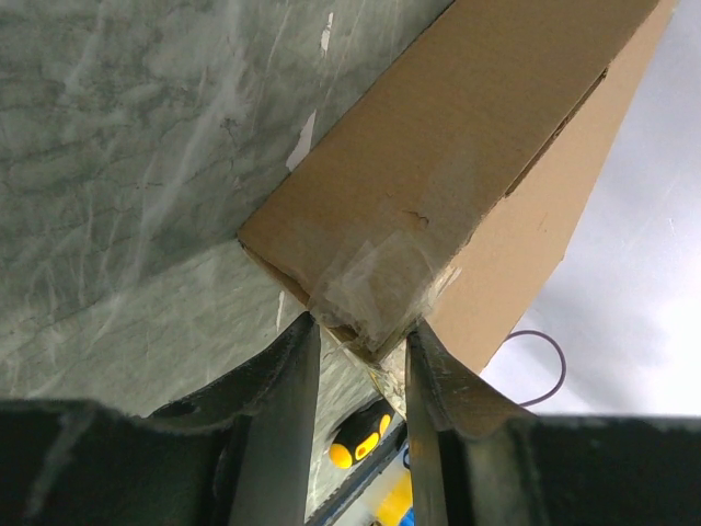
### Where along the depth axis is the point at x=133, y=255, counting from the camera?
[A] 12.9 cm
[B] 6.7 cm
A

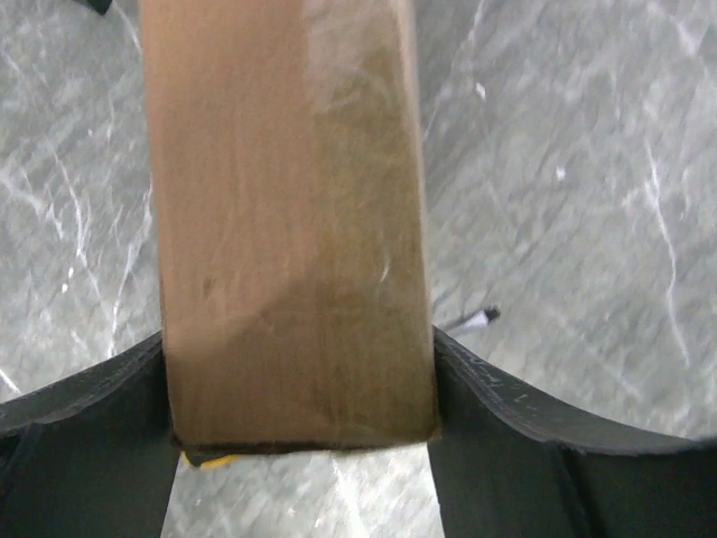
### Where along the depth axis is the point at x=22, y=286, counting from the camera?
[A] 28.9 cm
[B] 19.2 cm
A

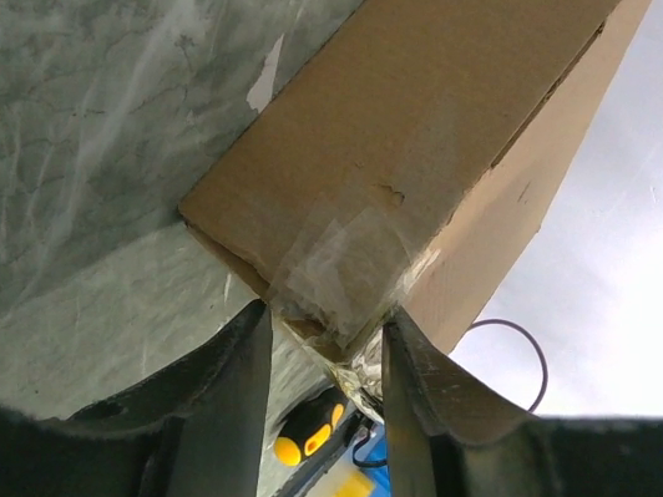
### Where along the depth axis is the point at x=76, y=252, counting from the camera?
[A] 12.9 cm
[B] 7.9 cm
A

